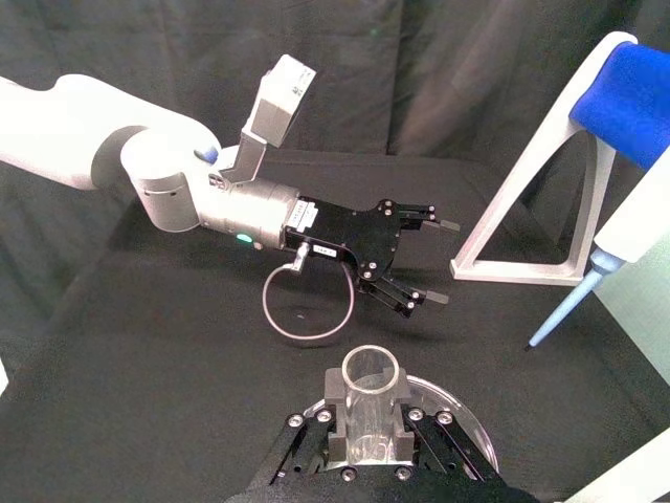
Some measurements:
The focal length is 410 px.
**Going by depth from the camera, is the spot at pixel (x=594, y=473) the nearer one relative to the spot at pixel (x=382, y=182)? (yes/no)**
Yes

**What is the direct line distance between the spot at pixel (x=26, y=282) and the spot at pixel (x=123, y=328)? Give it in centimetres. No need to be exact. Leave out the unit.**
78

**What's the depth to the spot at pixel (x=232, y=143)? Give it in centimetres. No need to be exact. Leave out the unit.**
78

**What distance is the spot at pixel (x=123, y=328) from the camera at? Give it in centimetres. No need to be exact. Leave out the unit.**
40

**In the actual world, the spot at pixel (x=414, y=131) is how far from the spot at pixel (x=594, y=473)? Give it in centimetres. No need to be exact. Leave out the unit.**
61

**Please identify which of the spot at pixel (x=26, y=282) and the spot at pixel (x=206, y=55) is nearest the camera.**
spot at pixel (x=206, y=55)

